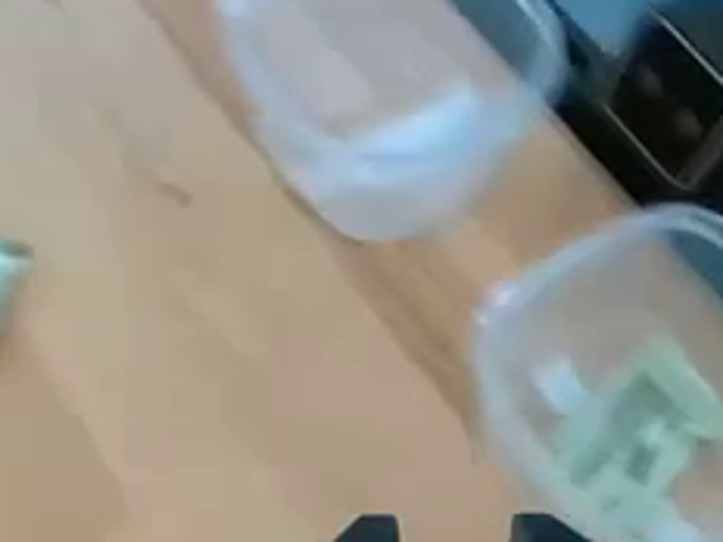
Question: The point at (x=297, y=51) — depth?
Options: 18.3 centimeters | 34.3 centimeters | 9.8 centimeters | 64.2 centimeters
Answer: 34.3 centimeters

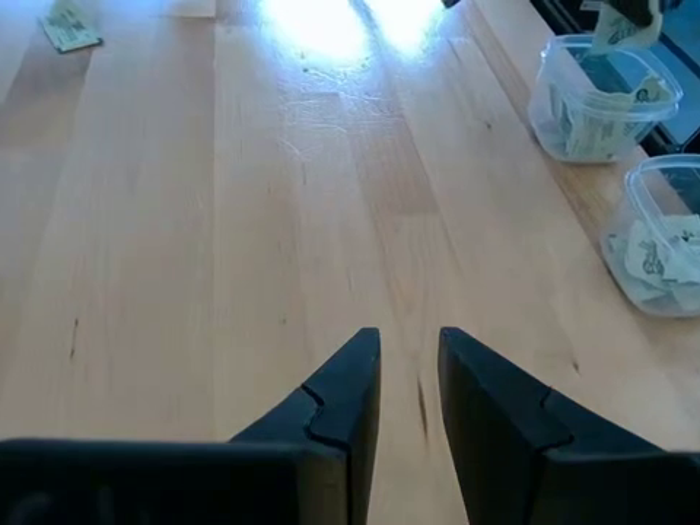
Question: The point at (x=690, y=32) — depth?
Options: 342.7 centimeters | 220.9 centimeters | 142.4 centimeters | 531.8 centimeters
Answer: 220.9 centimeters

